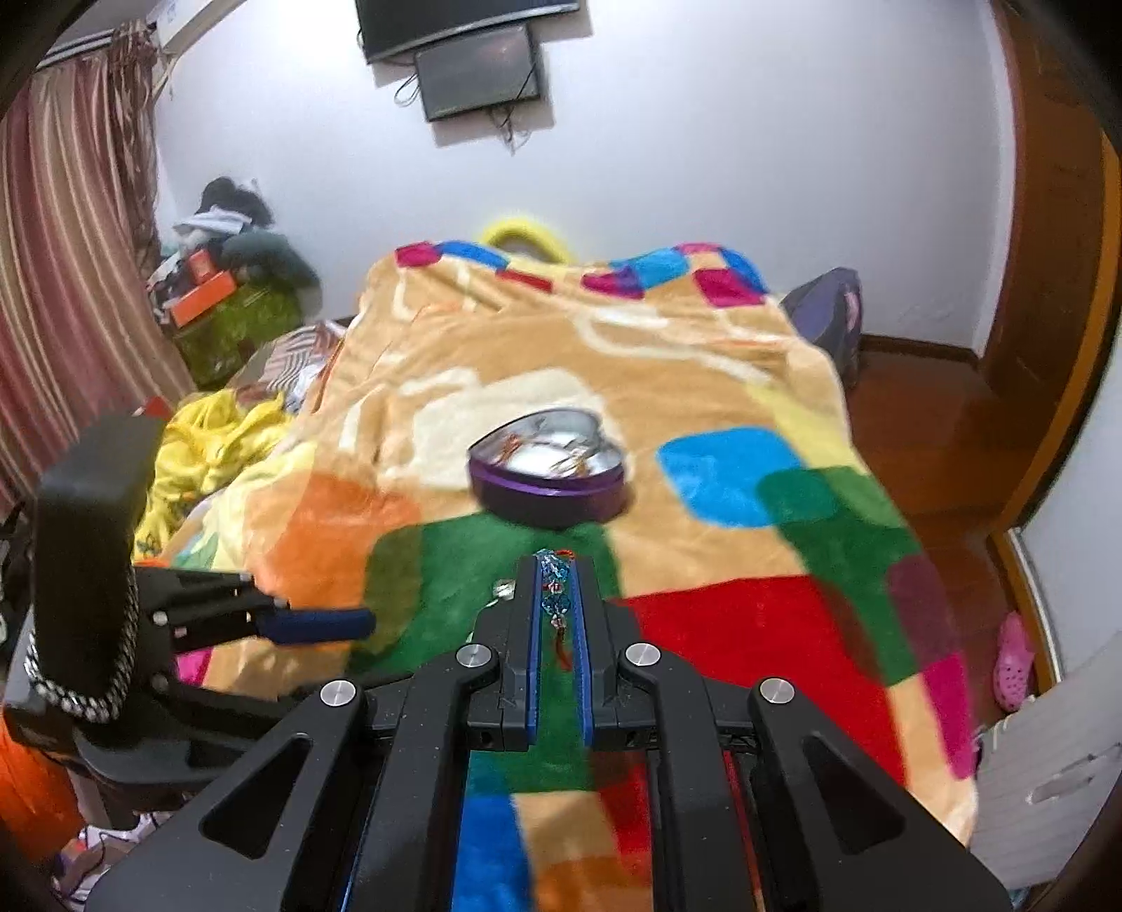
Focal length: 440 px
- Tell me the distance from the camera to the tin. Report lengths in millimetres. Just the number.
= 248
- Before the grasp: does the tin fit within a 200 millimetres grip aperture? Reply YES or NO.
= YES
